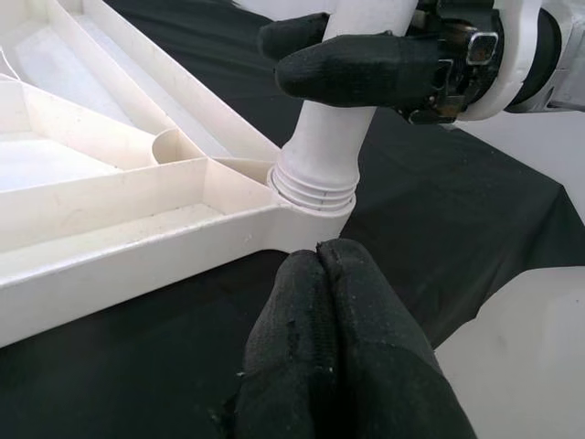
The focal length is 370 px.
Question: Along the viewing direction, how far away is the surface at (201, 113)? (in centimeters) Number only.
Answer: 31.2

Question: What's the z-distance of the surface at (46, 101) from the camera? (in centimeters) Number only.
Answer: 24.9

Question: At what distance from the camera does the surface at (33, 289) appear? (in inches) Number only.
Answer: 5.6

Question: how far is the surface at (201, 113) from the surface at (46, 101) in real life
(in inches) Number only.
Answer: 4.3

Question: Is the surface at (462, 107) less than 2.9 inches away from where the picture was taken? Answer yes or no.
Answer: no

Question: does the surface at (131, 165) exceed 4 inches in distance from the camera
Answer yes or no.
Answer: yes

